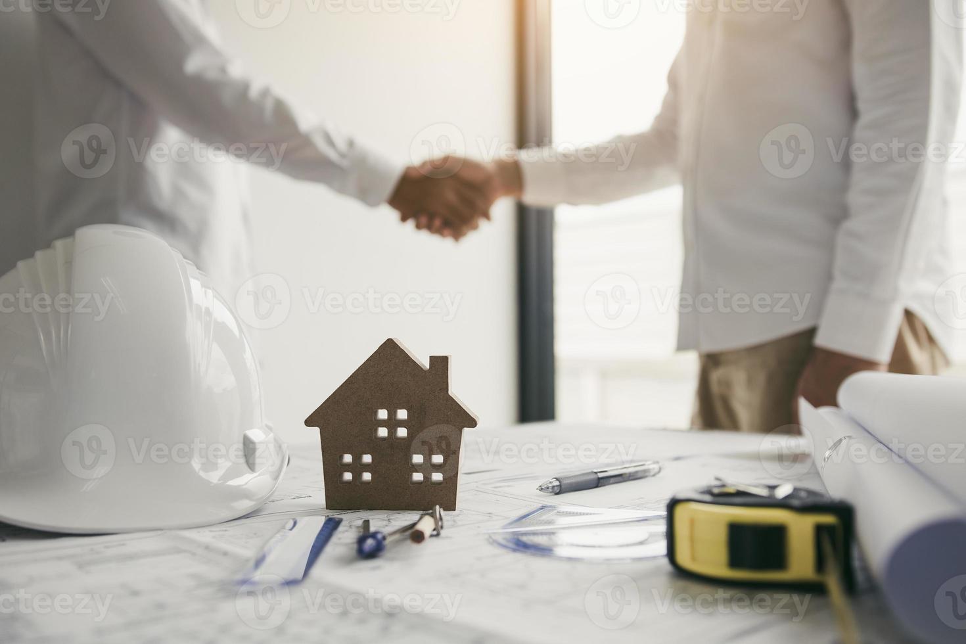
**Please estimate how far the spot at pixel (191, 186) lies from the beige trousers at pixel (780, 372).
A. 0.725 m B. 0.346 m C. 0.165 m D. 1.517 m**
A. 0.725 m

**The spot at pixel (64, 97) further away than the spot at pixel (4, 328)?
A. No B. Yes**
B. Yes

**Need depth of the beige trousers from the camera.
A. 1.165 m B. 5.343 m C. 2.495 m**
A. 1.165 m

